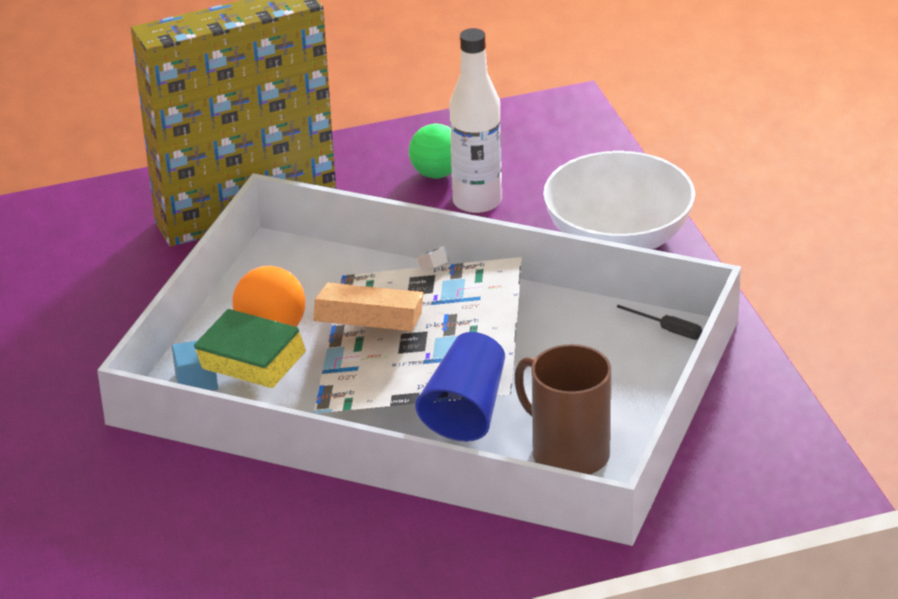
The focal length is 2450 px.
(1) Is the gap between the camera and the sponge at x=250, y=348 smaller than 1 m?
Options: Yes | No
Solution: No
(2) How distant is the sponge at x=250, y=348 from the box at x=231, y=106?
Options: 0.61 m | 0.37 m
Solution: 0.37 m
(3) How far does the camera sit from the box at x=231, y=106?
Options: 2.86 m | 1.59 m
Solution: 2.86 m
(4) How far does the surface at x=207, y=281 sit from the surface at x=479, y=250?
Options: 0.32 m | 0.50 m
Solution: 0.32 m
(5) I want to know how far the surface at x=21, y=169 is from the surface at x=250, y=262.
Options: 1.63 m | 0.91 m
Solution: 1.63 m
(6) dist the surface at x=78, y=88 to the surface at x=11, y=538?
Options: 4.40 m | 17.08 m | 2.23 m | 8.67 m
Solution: 2.23 m
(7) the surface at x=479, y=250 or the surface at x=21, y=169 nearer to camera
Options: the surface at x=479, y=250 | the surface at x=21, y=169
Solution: the surface at x=479, y=250
